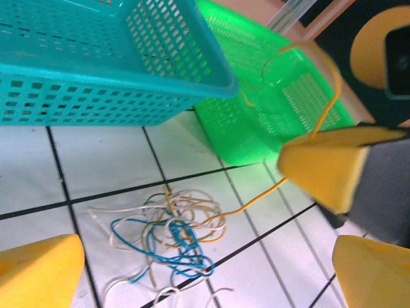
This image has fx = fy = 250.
the knot near (170, 234) approach depth from fingertips (cm): 11.9
the knot near (170, 234) sideways distance from gripper (cm): 3.5 to the left
